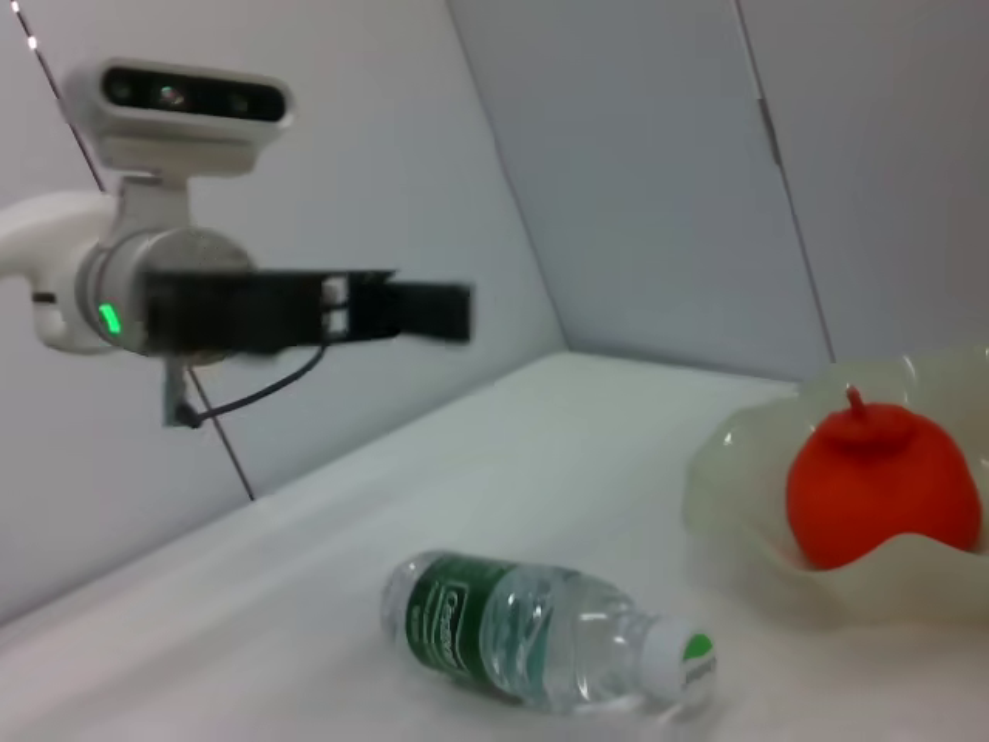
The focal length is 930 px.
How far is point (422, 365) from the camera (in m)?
0.958
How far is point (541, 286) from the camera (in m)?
1.001
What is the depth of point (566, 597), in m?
0.411
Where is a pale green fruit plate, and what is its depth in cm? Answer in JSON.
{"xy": [740, 466], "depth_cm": 50.5}
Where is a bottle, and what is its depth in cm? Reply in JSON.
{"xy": [541, 634], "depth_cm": 40.4}
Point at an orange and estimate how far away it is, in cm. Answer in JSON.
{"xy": [881, 489], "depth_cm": 42.4}
